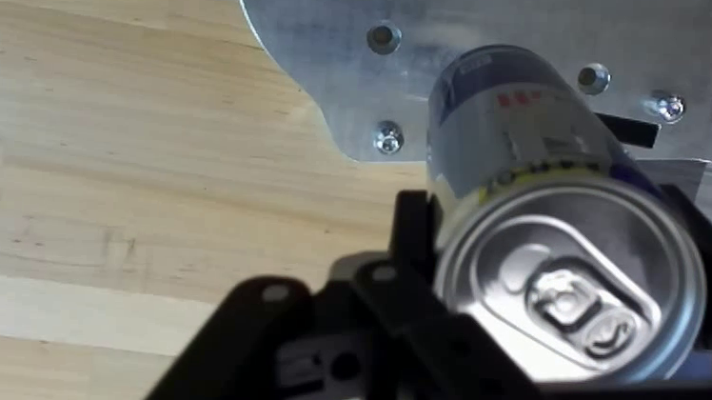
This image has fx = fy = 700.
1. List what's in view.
Drink can, black gripper, metal plate, screws, wooden surface
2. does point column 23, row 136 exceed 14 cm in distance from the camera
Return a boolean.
true
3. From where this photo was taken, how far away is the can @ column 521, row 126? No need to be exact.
about 16 cm
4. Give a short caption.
A robot gripper holds a drink can above a wooden surface.
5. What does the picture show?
A close view of a silver-topped can at a black gripper, with a metal plate fixed by screws and a light wooden surface behind.
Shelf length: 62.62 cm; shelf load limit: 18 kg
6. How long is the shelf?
62.62 cm
